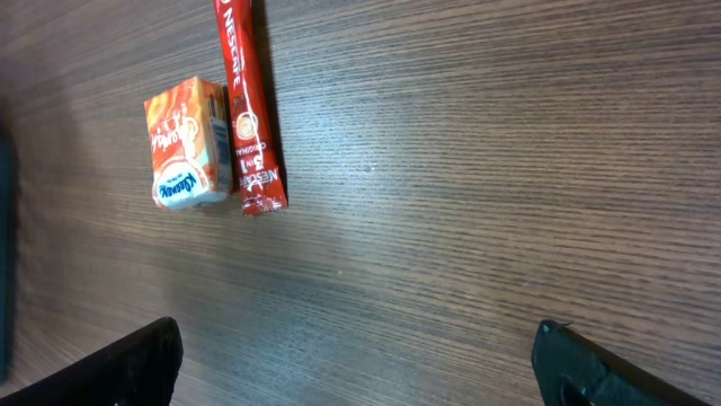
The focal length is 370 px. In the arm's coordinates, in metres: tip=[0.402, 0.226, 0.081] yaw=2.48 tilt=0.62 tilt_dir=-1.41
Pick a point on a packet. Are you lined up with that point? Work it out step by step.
Packet: at (186, 111)
Where the gripper would land if lowered vertically: (445, 271)
Offset right in the picture ≈ -0.149 m
Offset up in the picture ≈ 0.086 m
Picture right, in the arm's axes = (cos(yaw), sin(yaw)) = (cos(2.48), sin(2.48)) = (-0.789, 0.614)
Picture up, in the arm's axes = (-sin(yaw), cos(yaw)) = (-0.614, -0.789)
Move = offset right * picture right + offset up * picture up = -0.149 * (-0.789, 0.614) + 0.086 * (-0.614, -0.789) = (0.065, -0.159) m
Goal = tip + move = (0.402, 0.226) + (0.065, -0.159) = (0.467, 0.067) m
Length of the move = sqrt(0.065^2 + (-0.159)^2) = 0.172 m
Lined up (within 0.02 m)? 0.172 >= 0.02, so no
